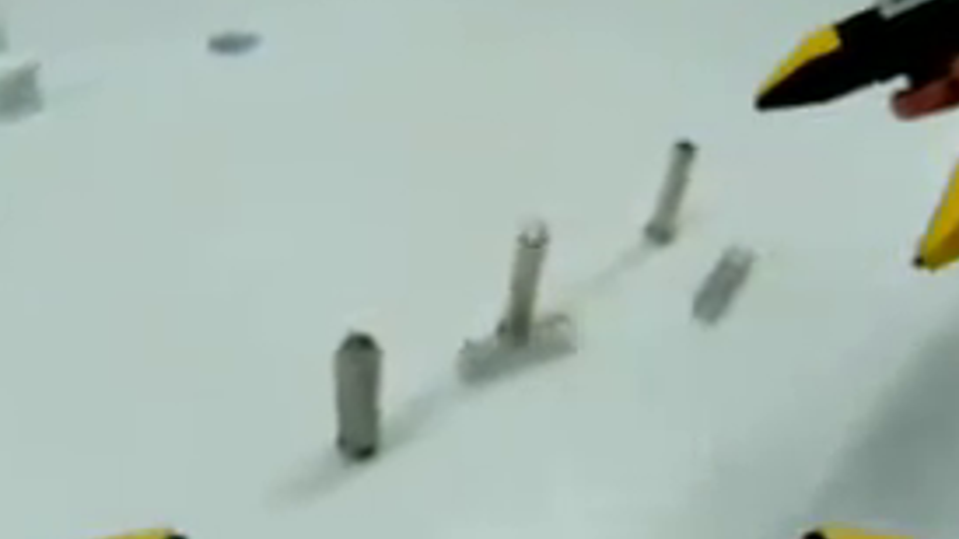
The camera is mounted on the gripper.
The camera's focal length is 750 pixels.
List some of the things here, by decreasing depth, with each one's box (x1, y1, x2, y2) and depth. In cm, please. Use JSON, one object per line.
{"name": "small metal cylinder", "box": [693, 245, 756, 326], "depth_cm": 35.6}
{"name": "small metal cylinder", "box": [500, 224, 550, 343], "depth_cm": 29.1}
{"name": "small metal cylinder", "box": [332, 332, 382, 458], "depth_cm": 23.0}

